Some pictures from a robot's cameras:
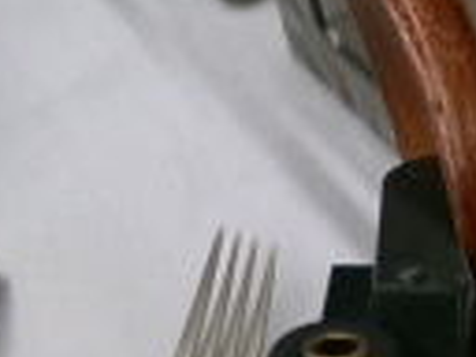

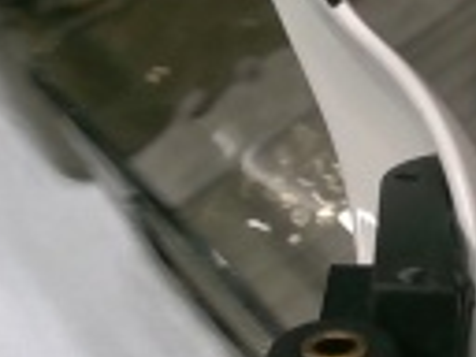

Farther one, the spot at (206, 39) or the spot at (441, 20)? The spot at (441, 20).
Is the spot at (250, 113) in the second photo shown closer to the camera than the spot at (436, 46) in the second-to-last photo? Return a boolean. False
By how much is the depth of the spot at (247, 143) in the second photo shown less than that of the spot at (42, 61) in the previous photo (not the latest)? 0.047 m.
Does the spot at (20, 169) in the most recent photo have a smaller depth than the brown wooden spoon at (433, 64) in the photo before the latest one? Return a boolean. False
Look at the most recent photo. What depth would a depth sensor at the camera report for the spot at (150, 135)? Approximately 0.231 m.
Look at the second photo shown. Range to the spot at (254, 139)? Approximately 0.260 m.
